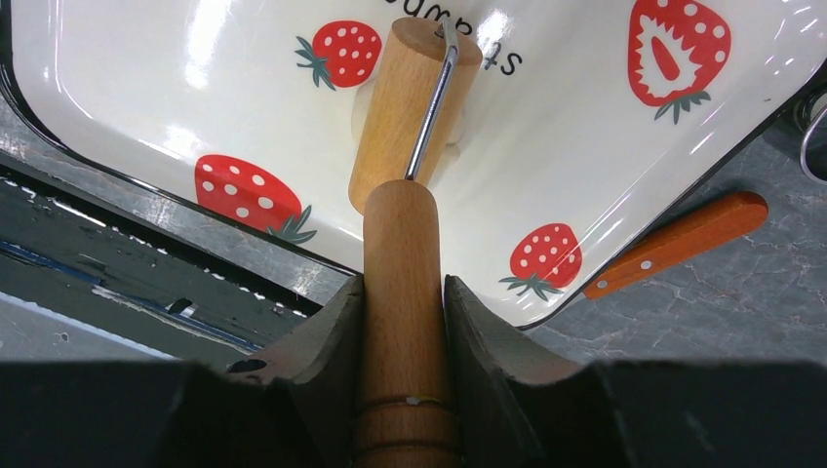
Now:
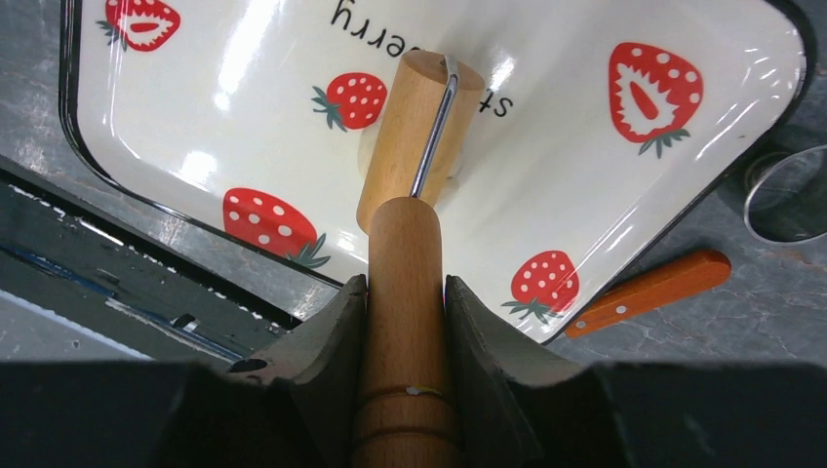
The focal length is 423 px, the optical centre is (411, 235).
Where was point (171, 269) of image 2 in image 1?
[161, 250]
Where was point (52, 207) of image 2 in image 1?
[19, 187]
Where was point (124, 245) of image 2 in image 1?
[107, 226]
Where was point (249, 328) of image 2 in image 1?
[252, 310]
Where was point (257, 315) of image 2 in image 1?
[260, 296]
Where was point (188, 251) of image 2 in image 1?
[179, 229]
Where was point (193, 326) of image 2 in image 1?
[191, 310]
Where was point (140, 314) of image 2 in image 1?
[132, 301]
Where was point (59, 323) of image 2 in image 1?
[43, 315]
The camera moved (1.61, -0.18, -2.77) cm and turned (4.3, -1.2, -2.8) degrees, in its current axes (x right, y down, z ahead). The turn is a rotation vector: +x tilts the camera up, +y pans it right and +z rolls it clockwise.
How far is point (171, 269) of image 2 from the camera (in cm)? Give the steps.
Match in image 1: (161, 250)
Lens distortion: small
With the camera's turn undone = (161, 250) rotated by (-4.3, 1.2, 2.8) degrees = (171, 270)
Parallax in y = 270 - 269 = 1 px, too small to triangulate
Depth by eye: about 33.0 cm
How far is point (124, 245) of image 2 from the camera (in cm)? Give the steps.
Match in image 1: (107, 226)
Lens distortion: small
With the camera's turn undone = (107, 226) rotated by (-4.3, 1.2, 2.8) degrees = (120, 243)
Parallax in x = 120 - 124 = -4 px, too small to triangulate
Depth by eye: about 32.0 cm
